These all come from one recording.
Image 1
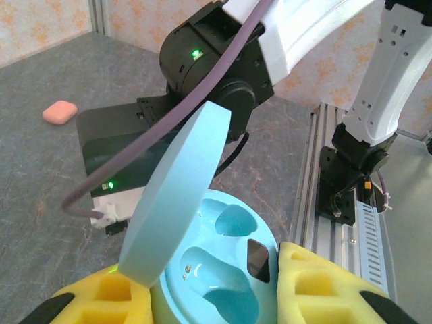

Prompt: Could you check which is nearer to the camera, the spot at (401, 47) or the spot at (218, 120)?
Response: spot at (218, 120)

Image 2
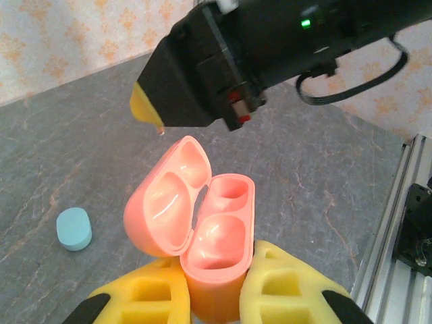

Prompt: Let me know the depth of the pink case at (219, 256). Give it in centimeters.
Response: 8.1

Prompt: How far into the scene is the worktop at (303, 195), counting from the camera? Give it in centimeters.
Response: 48.2

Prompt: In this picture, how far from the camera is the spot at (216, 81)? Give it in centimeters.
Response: 14.2

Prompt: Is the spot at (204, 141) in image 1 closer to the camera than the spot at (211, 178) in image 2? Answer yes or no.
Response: Yes.

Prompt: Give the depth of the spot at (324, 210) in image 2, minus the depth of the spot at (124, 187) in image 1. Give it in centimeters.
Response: 25.2

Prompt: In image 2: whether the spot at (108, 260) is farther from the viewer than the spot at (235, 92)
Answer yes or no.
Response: Yes.

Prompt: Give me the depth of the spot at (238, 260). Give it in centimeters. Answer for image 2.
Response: 7.7

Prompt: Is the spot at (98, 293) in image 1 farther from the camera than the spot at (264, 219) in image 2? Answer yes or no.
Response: No.

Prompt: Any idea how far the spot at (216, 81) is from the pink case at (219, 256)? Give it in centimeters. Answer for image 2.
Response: 9.4

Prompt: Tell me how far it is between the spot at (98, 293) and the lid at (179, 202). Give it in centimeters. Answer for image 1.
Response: 3.1

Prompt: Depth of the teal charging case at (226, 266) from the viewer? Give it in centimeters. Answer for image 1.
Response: 7.8

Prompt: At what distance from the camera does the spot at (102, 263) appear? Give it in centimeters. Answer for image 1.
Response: 34.4

